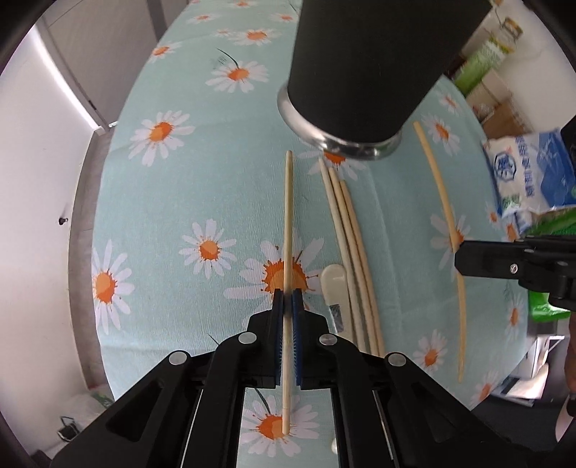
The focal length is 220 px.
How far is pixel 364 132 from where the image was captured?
0.471ft

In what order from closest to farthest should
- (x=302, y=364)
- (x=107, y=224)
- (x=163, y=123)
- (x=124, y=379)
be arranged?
1. (x=302, y=364)
2. (x=124, y=379)
3. (x=107, y=224)
4. (x=163, y=123)

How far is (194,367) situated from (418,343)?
154 mm

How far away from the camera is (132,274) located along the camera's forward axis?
0.125m

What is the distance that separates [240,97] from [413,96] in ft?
0.469

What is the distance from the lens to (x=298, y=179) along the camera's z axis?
0.154m

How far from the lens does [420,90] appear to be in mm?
99

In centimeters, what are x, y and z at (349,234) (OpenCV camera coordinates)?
(4.0, -0.4, 14.6)

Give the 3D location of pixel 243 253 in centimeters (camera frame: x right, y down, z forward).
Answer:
(-2.9, 0.8, 13.8)

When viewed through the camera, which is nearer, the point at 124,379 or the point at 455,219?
the point at 124,379

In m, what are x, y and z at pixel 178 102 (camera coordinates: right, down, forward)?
(-0.104, -0.129, 0.160)

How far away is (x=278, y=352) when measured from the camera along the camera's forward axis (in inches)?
2.99

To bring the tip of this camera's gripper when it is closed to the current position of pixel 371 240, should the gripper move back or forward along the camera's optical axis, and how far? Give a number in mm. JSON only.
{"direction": "forward", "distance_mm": 19}

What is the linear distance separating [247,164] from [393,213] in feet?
0.377

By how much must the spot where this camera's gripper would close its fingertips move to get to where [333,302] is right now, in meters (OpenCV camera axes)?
(0.028, 0.004, 0.004)

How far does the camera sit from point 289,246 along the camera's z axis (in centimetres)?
14.0

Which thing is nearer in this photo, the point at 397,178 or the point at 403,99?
the point at 403,99

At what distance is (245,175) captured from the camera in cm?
15.0

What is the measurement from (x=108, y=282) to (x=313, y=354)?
0.490 feet

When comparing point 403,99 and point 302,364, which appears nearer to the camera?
point 302,364

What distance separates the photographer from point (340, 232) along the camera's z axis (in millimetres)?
145

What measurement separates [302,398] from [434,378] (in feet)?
0.378

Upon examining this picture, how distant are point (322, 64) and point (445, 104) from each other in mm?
240

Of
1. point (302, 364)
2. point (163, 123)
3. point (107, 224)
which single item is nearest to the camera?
point (302, 364)

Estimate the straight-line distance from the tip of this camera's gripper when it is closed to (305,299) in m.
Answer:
0.012

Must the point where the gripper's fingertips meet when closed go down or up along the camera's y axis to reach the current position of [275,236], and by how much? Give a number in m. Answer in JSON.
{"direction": "up", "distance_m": 0.037}

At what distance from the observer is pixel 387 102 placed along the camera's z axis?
0.111 metres
